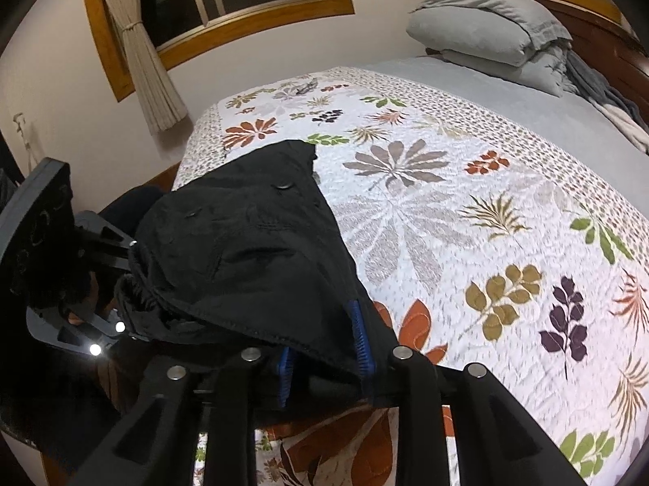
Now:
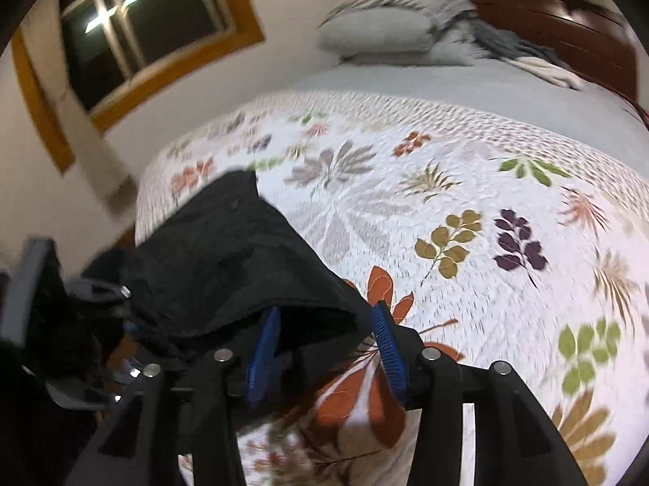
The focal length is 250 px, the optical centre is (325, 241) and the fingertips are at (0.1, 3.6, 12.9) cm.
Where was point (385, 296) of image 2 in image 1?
[417, 339]
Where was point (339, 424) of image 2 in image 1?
[322, 458]
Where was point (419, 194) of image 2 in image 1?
[486, 228]
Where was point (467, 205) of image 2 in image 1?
[531, 259]
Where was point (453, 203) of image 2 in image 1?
[518, 251]
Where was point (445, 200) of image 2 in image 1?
[510, 244]
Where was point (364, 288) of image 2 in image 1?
[399, 321]
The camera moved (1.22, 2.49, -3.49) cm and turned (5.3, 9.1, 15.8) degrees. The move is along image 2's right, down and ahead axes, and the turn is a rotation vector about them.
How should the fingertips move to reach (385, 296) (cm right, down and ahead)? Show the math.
In image 1: (417, 339)
Lens distortion: too large to triangulate
Depth by eye ≈ 21.2 cm
Right of the camera ≈ 5.3 cm
Down from the camera ≈ 4.8 cm
Offset = (right, down, depth) - fingertips = (5.3, 4.8, 21.2) - (0.1, 3.6, 12.9) = (5.2, 1.2, 8.3) cm
Between the fingers? no
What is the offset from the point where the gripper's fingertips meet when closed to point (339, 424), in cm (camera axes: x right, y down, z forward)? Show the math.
In image 1: (322, 458)
Lens distortion: too large to triangulate
Depth by eye ≈ 14.7 cm
Right of the camera ≈ 1.0 cm
Down from the camera ≈ 13.5 cm
Offset = (right, down, depth) - fingertips = (1.0, 13.5, 14.7) - (0.1, 3.6, 12.9) = (0.9, 9.9, 1.8) cm
Between the fingers? no
